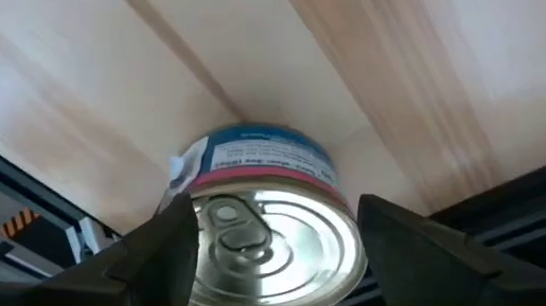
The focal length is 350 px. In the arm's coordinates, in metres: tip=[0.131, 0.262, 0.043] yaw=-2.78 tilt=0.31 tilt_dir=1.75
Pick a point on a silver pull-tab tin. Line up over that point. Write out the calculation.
Silver pull-tab tin: at (273, 246)
Going straight down, the gripper lands at: (284, 207)
Error right in the image ≈ -0.003 m
Error up in the image ≈ -0.019 m
Image right, in the arm's axes = (cos(yaw), sin(yaw)) = (cos(-2.78), sin(-2.78)) = (-0.935, -0.354)
Image up, in the arm's axes = (-sin(yaw), cos(yaw)) = (0.354, -0.935)
Move = error right × image right + error up × image up = -0.003 × (-0.935, -0.354) + (-0.019) × (0.354, -0.935) = (-0.004, 0.019) m
Goal = tip + move = (0.131, 0.262) + (-0.004, 0.019) = (0.127, 0.281) m
Distance to move = √((-0.004)² + 0.019²) = 0.019 m
Already lined up (within 0.02 m)? 0.019 < 0.02, so yes
